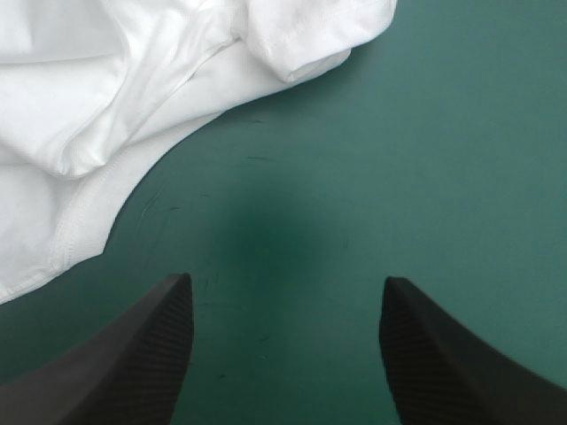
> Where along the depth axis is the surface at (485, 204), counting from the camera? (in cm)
26 centimeters.
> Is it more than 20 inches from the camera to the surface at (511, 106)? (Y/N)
N.
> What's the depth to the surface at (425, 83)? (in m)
0.26 meters.
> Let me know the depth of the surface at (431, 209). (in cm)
26 centimeters.
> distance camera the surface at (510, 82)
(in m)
0.26 meters.
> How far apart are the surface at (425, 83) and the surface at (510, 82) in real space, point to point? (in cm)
5 centimeters.
